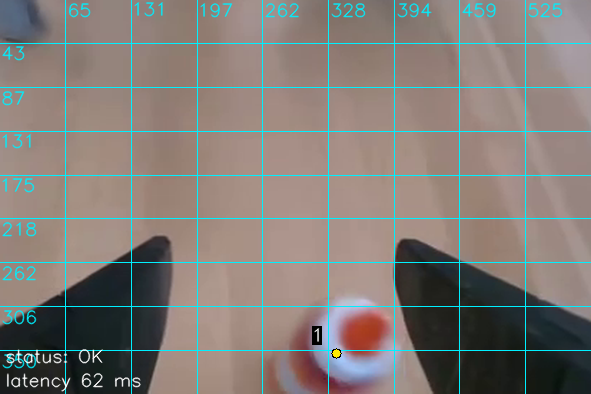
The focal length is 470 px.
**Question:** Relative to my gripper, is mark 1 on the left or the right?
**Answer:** Right

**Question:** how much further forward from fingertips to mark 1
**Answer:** Around 4 cm

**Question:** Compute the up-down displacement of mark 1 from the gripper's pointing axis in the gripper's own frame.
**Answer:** 6 cm down

